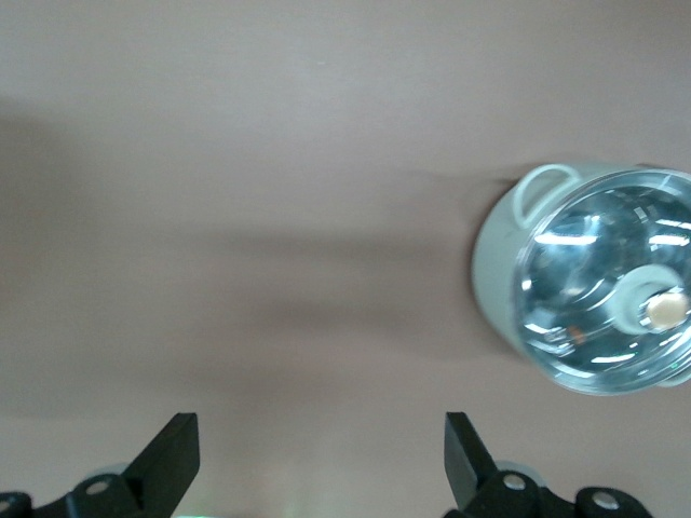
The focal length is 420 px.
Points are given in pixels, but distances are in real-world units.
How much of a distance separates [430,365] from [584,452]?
28.8cm

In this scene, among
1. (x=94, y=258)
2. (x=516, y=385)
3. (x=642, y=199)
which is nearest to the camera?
(x=642, y=199)

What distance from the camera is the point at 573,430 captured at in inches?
24.30

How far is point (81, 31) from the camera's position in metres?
0.46

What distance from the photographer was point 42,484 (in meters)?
0.60

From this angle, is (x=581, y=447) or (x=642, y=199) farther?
(x=581, y=447)

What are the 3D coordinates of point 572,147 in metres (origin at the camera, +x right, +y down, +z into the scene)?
(0.280, -0.146, 0.519)

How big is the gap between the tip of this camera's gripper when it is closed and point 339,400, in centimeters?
44.3

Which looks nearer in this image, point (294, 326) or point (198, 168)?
point (198, 168)

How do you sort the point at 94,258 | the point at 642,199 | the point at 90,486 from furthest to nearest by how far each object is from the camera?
the point at 94,258, the point at 642,199, the point at 90,486

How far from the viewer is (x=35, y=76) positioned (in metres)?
0.47

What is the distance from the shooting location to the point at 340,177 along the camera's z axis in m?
0.52

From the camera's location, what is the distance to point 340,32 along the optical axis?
475 millimetres

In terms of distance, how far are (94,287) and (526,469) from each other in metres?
0.67

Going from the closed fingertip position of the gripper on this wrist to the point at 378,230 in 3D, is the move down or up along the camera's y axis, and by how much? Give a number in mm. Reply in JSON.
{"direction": "up", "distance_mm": 105}

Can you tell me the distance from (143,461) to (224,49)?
1.556 feet

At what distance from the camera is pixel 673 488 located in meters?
0.65

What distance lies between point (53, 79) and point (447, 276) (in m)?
0.53

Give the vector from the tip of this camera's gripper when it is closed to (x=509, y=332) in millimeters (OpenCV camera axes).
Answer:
(187, 14, 296)

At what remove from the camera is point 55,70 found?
0.47 m

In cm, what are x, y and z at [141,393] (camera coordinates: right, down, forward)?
(-28.4, 17.8, 57.1)

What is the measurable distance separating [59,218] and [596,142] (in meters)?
0.67

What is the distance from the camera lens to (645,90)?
0.51m

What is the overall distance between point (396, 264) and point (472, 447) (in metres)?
0.43

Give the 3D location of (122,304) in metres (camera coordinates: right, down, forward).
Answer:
(-0.294, 0.053, 0.540)

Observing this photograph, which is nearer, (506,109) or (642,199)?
(642,199)

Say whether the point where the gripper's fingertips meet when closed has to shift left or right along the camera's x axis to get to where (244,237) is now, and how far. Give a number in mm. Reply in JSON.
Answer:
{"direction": "left", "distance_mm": 121}
